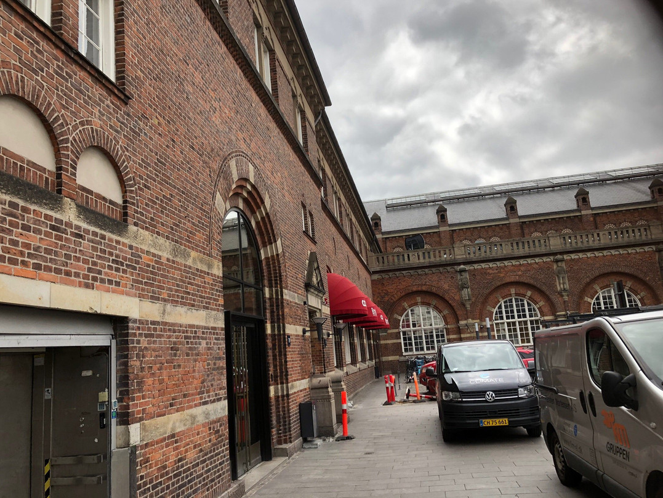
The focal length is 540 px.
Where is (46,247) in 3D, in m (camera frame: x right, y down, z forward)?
(-2.21, -0.01, 4.15)

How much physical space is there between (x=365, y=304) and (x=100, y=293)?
12985 millimetres

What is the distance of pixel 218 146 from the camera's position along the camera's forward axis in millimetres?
8009

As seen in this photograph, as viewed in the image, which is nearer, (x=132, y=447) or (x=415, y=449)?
(x=132, y=447)

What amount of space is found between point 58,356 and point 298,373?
21.6 feet

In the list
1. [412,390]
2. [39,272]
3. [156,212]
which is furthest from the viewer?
[412,390]

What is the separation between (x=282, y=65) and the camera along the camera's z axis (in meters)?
13.5

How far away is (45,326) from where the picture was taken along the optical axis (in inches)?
166

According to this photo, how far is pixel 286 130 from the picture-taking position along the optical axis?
488 inches

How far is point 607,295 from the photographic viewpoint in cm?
3352

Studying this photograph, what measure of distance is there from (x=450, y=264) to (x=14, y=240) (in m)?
33.1

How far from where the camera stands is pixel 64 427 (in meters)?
4.97

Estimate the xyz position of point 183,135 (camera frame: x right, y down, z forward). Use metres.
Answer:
(-1.89, -1.45, 6.83)

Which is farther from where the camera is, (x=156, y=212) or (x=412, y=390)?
(x=412, y=390)

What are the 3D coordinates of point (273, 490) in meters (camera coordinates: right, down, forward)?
(-0.81, 3.38, 7.51)

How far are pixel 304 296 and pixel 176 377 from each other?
6.68 metres

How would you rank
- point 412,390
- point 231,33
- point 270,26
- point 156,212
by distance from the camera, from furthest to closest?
point 412,390
point 270,26
point 231,33
point 156,212

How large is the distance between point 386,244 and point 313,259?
31.9 meters

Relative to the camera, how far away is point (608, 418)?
4.99 meters

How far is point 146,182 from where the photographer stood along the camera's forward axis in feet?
19.1

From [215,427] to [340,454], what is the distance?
376cm

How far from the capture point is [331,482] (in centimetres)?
775

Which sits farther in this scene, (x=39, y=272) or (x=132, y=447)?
(x=132, y=447)
